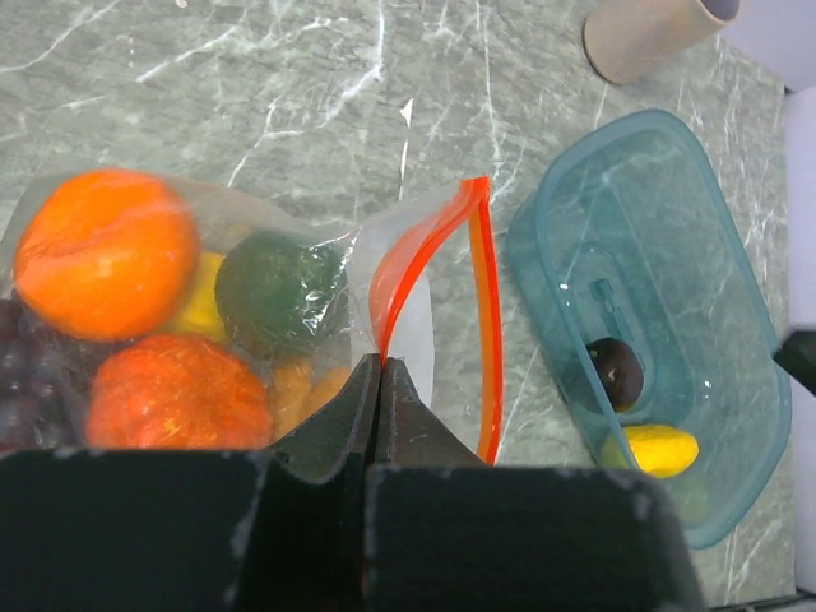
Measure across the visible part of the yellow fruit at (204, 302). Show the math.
True size ≈ 4.0 cm
Edges: (197, 332), (216, 253)
Size in pixels = √((216 - 197)² + (332 - 253)²) = 81 px
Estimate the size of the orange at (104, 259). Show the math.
True size ≈ 8.4 cm
Edges: (79, 336), (134, 172)
Size in pixels = √((134 - 79)² + (336 - 172)²) = 173 px
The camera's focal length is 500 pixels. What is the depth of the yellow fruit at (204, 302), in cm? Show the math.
Distance from the camera = focal length · true size / size in pixels = 500 · 4.0 / 81 = 24.7 cm
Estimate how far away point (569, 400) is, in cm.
45.3
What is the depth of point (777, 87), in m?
0.715
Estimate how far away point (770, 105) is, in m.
0.702
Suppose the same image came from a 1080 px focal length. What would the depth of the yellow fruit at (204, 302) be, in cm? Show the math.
Distance from the camera = focal length · true size / size in pixels = 1080 · 4.0 / 81 = 53.3 cm
